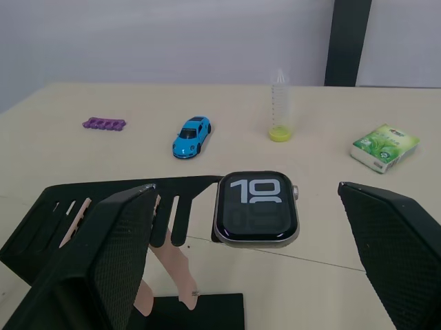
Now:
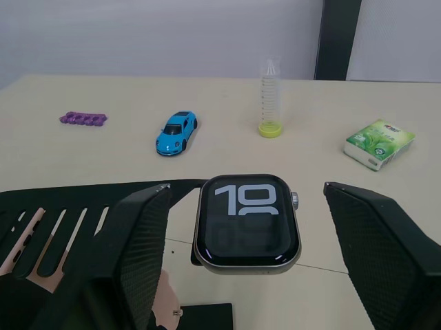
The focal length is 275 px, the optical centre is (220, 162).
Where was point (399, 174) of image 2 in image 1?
[403, 176]
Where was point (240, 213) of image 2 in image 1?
[250, 201]
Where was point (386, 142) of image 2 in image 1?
[391, 146]
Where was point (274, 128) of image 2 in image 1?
[284, 133]
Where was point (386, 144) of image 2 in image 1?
[391, 148]
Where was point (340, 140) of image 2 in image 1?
[347, 144]
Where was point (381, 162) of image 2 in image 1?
[386, 165]
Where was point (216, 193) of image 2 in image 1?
[231, 186]
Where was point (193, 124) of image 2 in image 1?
[207, 129]
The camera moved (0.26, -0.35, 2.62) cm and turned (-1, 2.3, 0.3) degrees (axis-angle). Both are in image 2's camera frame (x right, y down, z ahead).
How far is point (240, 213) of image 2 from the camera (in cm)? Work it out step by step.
Match in image 1: (250, 201)
Lens distortion: small
Without the rotation = (250, 201) rotated by (1, -2.3, -0.3) degrees = (239, 196)
Shift in y = 196 - 213 = -17 px
Pixels from centre = 196 - 162 = 34 px
Depth = (focal length * move down - pixels from centre * move ahead) / shift = (275 * (-0.35) - 34 * 2.62) / (-17) = (-96.25 - 89.08) / (-17) = -185.33 / (-17) = 10.9 cm
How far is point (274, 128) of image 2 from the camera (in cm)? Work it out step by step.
Match in image 1: (284, 133)
Lens distortion: small
Without the rotation = (284, 133) rotated by (1, -2.3, -0.3) degrees = (272, 128)
Shift in x = 272 - 274 = -2 px, too small to triangulate
Depth: about 43.2 cm
